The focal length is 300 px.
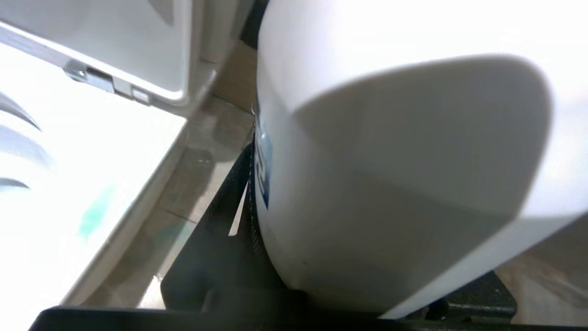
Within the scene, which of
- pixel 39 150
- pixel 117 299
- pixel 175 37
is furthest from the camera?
pixel 117 299

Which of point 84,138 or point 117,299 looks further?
point 117,299

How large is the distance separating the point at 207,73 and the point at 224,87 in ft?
1.468

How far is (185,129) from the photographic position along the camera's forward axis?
1.277ft

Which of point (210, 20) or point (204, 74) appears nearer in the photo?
point (210, 20)

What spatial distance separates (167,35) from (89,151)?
161 millimetres

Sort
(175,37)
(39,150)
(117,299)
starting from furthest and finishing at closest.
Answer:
(117,299)
(39,150)
(175,37)

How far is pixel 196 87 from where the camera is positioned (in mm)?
357

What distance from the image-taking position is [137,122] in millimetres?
359

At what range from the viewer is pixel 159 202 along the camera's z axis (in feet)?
2.397

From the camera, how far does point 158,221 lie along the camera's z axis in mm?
713

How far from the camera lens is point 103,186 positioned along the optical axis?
12.77 inches

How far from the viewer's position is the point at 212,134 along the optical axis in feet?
2.768

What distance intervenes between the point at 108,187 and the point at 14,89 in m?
0.148

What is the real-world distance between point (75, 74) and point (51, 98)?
0.123 feet

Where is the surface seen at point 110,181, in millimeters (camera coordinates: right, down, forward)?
(-205, 17, 329)

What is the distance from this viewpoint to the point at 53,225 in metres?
0.297

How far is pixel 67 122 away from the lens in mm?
331

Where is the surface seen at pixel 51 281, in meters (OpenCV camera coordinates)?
(-0.235, 0.112, 0.284)

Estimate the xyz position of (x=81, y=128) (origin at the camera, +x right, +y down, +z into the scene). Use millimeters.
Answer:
(-242, -43, 334)

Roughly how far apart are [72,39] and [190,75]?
123 millimetres
